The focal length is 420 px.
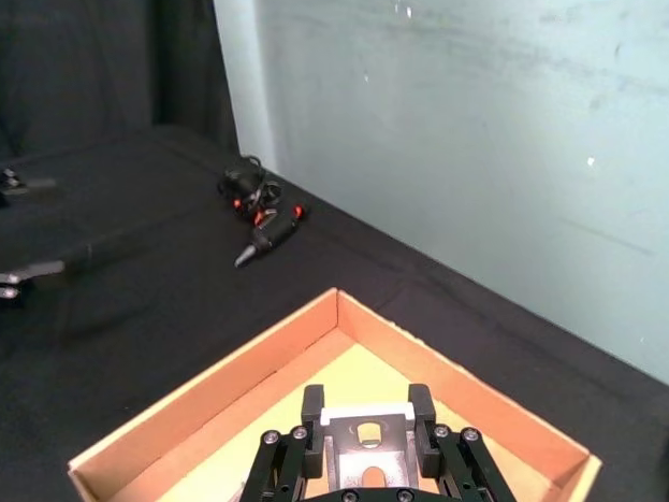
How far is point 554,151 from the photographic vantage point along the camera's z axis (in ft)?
1.868

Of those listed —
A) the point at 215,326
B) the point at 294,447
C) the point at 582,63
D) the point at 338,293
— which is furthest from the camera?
the point at 582,63

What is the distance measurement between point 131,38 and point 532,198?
2.292 ft

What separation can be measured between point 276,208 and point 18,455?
29.6 centimetres

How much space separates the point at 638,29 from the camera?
45.3 centimetres

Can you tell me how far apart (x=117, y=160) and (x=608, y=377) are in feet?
2.126

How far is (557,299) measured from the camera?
2.160 feet

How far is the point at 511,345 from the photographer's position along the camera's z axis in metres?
0.341

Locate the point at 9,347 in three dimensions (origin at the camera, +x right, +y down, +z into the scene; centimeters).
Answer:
(-25.9, 7.7, 33.4)

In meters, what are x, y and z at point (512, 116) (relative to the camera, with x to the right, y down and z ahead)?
(0.251, -0.189, 0.593)

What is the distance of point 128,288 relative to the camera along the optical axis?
0.393 m

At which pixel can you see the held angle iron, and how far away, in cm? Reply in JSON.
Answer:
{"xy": [365, 447], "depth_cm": 15.0}

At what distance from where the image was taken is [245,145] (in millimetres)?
1181

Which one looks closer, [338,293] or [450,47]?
[338,293]

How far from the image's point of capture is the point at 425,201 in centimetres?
78.2

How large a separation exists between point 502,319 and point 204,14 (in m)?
0.799

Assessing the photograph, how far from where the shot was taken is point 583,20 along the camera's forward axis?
486 mm

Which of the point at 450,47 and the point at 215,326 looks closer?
the point at 215,326
